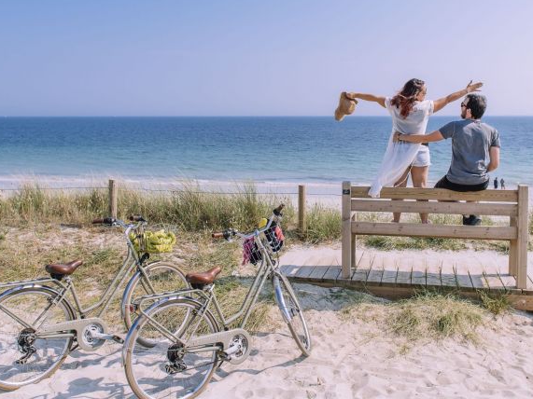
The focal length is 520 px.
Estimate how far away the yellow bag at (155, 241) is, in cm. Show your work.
Edge pixels: (131, 241), (176, 238)
Real size ≈ 35.6 cm
Size in the image = sqrt((176 - 131)^2 + (241 - 238)^2) = 45 px
Distance from the camera = focal length * real size / size in the image = 520 * 35.6 / 45 = 411.4 cm
